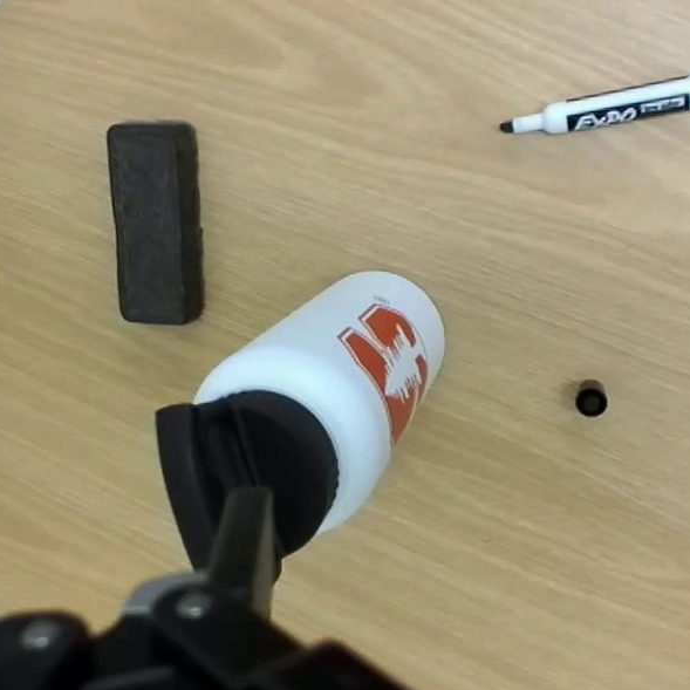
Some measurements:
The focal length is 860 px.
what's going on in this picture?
a black gripper is at the lid of a white bottle with a red logo on a wooden table, with a dark eraser, an open expo marker and a small black cap nearby.
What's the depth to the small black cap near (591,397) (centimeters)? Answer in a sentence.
The small black cap near (591,397) has a depth from the camera of 51.5 centimetres.
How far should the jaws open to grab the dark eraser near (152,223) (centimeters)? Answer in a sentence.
The real width of the dark eraser near (152,223) is roughly 5.5 centimetres.
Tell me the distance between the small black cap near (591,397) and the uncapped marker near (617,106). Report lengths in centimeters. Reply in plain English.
Straight-line distance, the small black cap near (591,397) to the uncapped marker near (617,106): 16.4 centimetres.
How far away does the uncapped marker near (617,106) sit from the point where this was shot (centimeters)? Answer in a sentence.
From where the picture was taken, the uncapped marker near (617,106) is about 46.3 centimetres away.
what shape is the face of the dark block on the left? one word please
rectangular
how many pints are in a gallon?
there are 8 pints in a gallon.
